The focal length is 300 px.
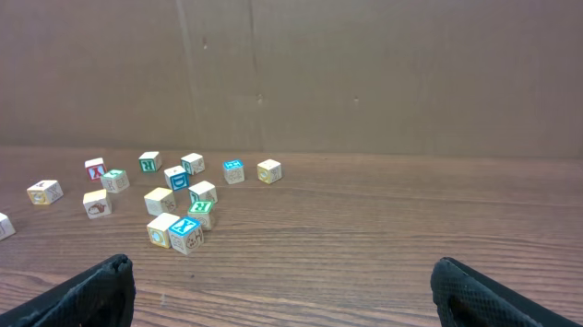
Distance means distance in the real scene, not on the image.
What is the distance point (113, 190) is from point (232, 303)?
1.114ft

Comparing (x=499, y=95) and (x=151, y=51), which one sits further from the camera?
(x=151, y=51)

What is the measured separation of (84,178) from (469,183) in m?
0.70

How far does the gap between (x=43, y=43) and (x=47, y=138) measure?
241 mm

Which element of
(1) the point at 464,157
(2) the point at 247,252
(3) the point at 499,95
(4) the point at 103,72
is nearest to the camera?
(2) the point at 247,252

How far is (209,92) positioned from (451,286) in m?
0.60

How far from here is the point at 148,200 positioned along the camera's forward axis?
1.439 ft

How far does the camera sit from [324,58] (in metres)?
0.56

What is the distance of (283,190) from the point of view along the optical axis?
1.653 ft

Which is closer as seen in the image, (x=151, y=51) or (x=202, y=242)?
(x=202, y=242)

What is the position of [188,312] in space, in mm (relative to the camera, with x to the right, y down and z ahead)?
(-102, 149, 296)

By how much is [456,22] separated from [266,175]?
41.2 centimetres

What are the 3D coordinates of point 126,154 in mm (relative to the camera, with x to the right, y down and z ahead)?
(-371, -21, 669)

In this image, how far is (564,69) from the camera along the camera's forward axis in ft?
1.66

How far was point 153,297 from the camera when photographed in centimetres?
31.3

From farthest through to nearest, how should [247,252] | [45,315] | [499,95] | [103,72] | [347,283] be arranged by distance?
[103,72], [499,95], [247,252], [347,283], [45,315]

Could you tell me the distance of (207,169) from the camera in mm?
590

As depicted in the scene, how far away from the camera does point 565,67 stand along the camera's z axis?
1.653 ft

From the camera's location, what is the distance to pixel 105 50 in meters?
0.62

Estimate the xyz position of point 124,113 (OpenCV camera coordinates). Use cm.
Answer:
(-38.3, -11.4, 67.8)

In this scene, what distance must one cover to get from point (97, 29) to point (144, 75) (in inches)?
4.94

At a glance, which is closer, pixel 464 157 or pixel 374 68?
pixel 374 68

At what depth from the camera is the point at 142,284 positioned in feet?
1.08
